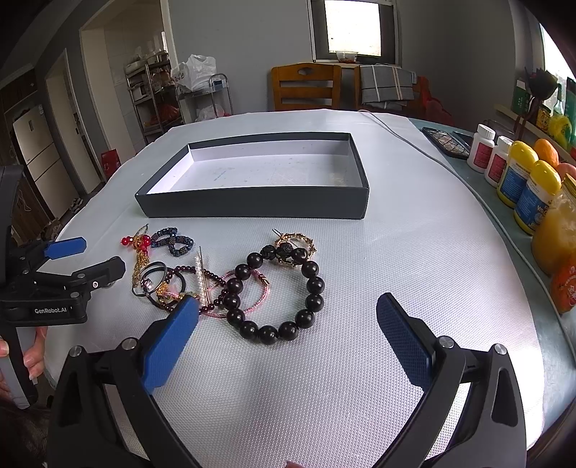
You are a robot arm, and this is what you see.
Input: What's the depth to the surface at (313, 115)?
Output: Around 53.9 centimetres.
Input: What's the distance to the surface at (332, 301) from the camera position?
Output: Around 16.9 centimetres.
Input: Tell me: the surface at (114, 199) or the surface at (378, 372), which is nearer the camera?
Output: The surface at (378, 372).
